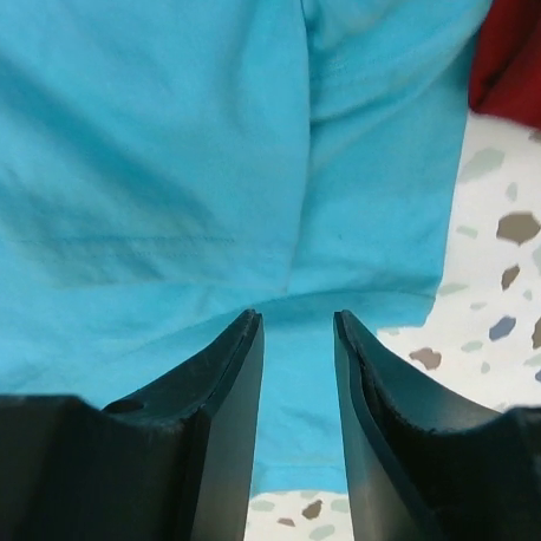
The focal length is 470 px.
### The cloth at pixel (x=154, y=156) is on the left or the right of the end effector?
Left.

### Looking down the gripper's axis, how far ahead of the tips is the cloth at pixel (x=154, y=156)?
Approximately 5.5cm.

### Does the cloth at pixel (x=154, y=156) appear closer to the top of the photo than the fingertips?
Yes.

